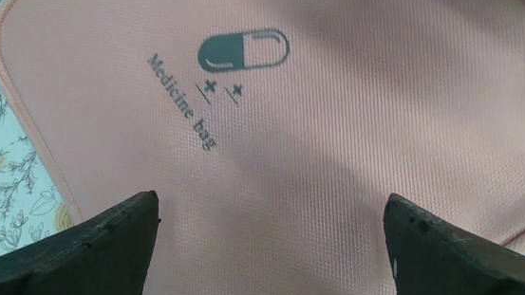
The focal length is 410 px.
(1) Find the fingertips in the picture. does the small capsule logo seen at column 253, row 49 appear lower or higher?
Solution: higher
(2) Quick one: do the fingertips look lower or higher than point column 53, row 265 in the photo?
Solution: higher
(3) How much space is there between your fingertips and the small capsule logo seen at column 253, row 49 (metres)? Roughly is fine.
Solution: 0.07 metres
